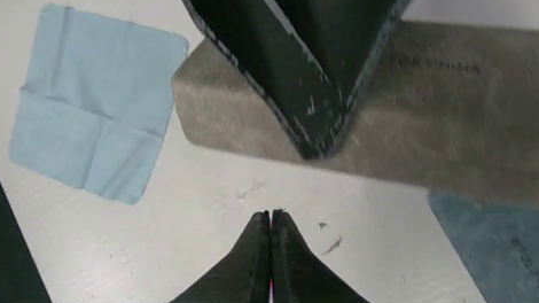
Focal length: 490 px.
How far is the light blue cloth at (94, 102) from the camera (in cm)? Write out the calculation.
Actual size ≈ 13.6 cm
Opposite edges: (74, 186), (116, 19)
Size in the image = √((116 − 74)² + (186 − 19)²) = 172 px
Distance from the camera = focal length × actual size ÷ size in the image = 490 × 13.6 ÷ 172 = 38.7 cm
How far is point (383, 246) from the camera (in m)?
0.327
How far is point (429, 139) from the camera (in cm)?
16.3
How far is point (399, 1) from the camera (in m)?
0.125
